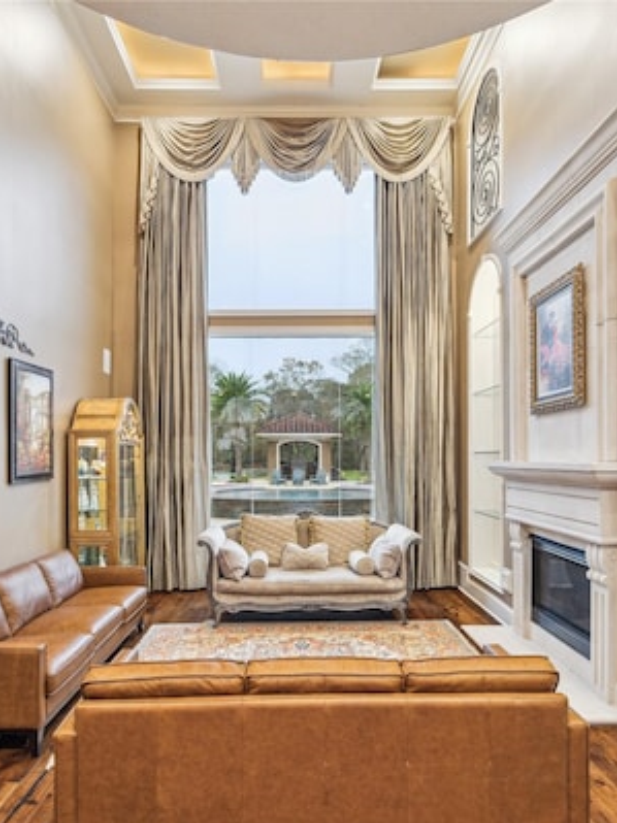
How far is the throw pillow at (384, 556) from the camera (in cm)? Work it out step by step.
Endpoints: (384, 535), (384, 578)
Actual size ~ 34.7 cm
Size in pixels = 578 - 535 = 43 px
Focal length ~ 620 px
Depth = focal length * actual size / size in pixels = 620 * 34.7 / 43 = 500.3 cm
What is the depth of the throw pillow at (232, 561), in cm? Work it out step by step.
Endpoints: (229, 538), (229, 579)
Actual size ~ 32.7 cm
Size in pixels = 579 - 538 = 41 px
Depth = focal length * actual size / size in pixels = 620 * 32.7 / 41 = 494.5 cm
